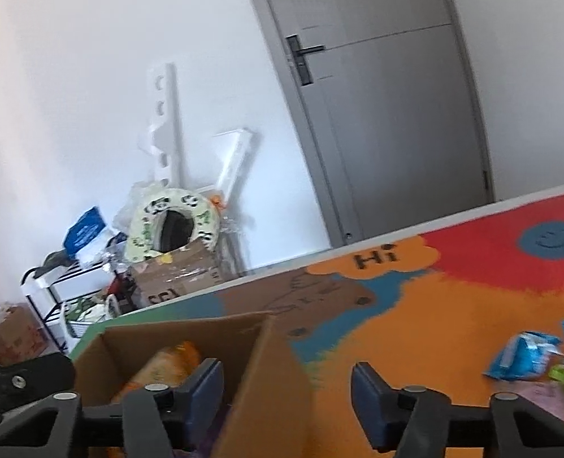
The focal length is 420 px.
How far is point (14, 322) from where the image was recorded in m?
2.021

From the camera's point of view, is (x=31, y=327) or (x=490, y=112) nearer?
(x=490, y=112)

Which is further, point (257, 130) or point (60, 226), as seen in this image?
point (60, 226)

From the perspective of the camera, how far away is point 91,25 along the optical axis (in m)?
1.618

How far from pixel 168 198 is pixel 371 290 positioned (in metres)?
1.258

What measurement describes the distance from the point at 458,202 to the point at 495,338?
5.690 feet

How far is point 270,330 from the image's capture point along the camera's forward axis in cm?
24.0

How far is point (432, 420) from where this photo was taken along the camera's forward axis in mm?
76

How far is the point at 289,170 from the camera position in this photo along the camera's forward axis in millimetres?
1844

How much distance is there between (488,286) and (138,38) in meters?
1.765

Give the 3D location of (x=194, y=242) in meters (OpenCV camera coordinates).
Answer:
(-0.341, 0.050, 1.636)

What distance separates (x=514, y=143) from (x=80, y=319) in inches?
75.75

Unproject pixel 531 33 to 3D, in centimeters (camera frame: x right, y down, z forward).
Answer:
(77.8, -64.2, 106.5)

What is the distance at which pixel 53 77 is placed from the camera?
1.699m

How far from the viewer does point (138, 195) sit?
5.291ft

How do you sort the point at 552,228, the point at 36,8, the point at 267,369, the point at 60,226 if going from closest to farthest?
the point at 267,369 → the point at 552,228 → the point at 36,8 → the point at 60,226

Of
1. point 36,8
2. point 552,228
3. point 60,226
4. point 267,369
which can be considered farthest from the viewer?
point 60,226

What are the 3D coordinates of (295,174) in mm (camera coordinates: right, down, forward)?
(58, -239, 1852)

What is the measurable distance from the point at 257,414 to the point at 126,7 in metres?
1.893

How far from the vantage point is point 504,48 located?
50.41 inches

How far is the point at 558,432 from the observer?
0.212ft

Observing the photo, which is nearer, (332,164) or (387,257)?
(387,257)

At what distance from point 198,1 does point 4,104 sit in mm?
1088
